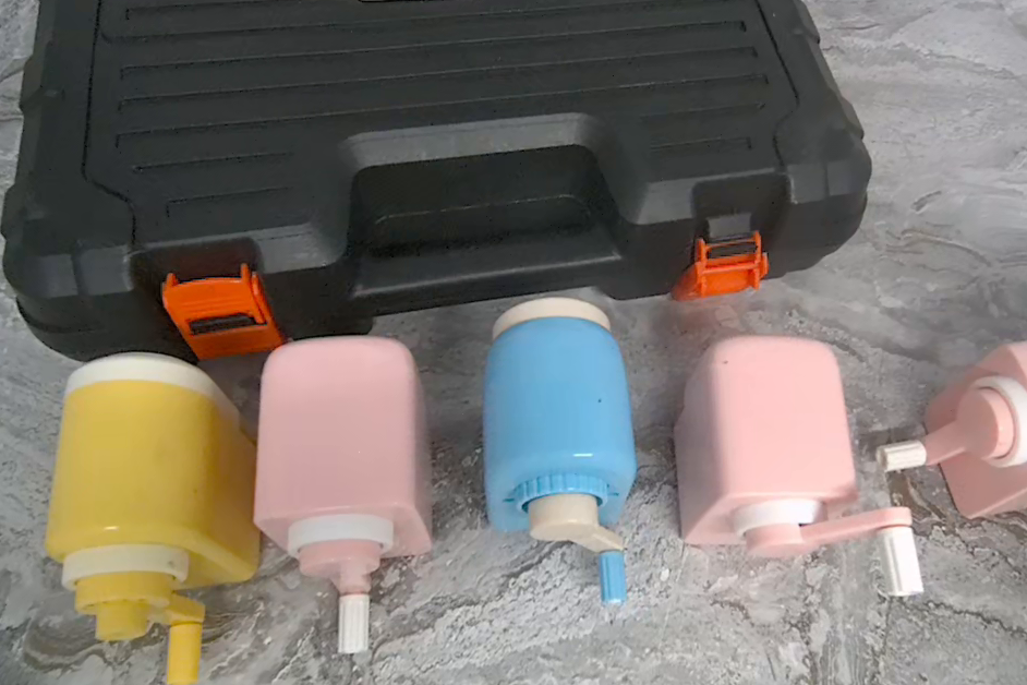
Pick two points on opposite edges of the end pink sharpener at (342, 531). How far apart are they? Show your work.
Real size ≈ 11.4 cm
Endpoints: (339, 337), (345, 652)
Size in the image = √((345 − 339)² + (652 − 337)²) = 315 px
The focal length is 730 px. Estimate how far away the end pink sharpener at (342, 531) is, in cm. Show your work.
Distance from the camera = focal length × real size ÷ size in the image = 730 × 11.4 ÷ 315 = 26.4 cm
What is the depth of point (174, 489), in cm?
24.0
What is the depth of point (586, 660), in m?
0.303
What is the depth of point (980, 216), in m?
0.425
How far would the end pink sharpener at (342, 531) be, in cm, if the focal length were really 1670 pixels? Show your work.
Distance from the camera = focal length × real size ÷ size in the image = 1670 × 11.4 ÷ 315 = 60.4 cm
